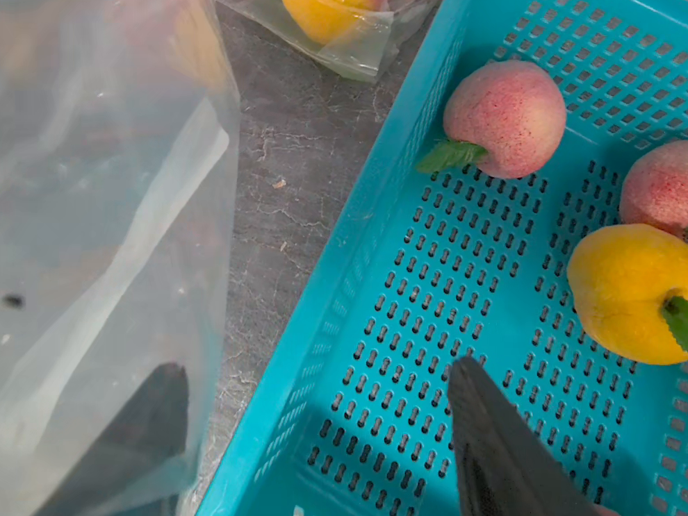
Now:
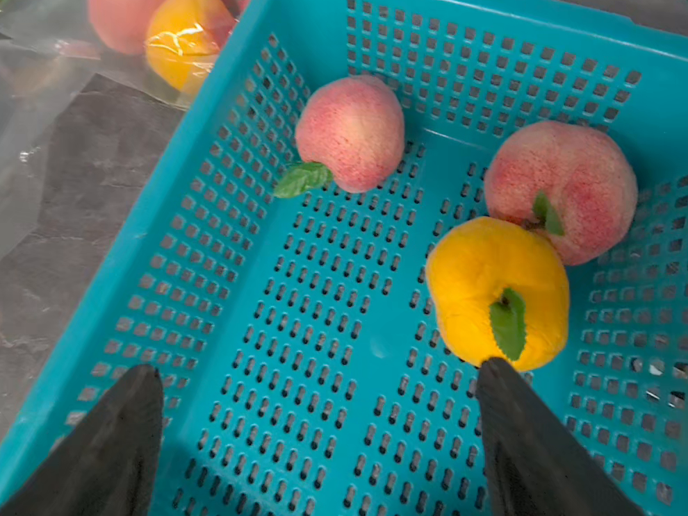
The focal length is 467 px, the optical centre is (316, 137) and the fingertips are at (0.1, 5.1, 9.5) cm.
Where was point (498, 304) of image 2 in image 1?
[666, 308]
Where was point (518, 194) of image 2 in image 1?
[681, 209]
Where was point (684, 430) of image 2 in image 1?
out of view
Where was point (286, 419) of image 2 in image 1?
[421, 387]
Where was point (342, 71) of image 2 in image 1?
[491, 50]
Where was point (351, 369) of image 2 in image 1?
[482, 343]
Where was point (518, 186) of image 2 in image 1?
[683, 202]
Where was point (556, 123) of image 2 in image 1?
out of view
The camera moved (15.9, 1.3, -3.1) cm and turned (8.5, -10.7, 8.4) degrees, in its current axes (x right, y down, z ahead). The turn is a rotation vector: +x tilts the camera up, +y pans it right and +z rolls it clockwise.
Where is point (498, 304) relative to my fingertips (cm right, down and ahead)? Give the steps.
In image 1: (666, 308)
Lens distortion: small
Corrected for the turn = (666, 308) rotated by (-8.5, 10.7, -8.4) degrees = (895, 359)
Parallax in x = 895 - 498 = 397 px
Pixels from centre = 895 - 316 = 579 px
Depth = (focal length · move right - pixels from centre · move ahead) / parallax = (467 · 15.9 - 579 · (-3.1)) / 397 = (7425.3 - (-1794.9)) / 397 = 9220.2 / 397 = 23.2 cm
Right of the camera ≈ 9.1 cm
Down from the camera ≈ 7.7 cm
From the fingertips = (right, down, depth) - fingertips = (9.1, 7.7, 23.2) - (0.1, 5.1, 9.5) = (9.0, 2.6, 13.7) cm
Between the fingers? no
